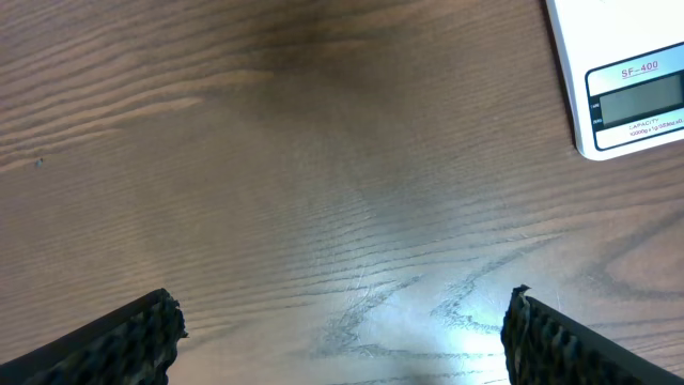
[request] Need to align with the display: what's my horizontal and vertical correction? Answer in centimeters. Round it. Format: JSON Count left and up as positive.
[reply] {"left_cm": -20, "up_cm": 3}
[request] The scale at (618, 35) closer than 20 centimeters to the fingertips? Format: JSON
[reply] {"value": false}
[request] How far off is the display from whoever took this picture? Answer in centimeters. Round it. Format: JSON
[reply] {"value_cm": 22}
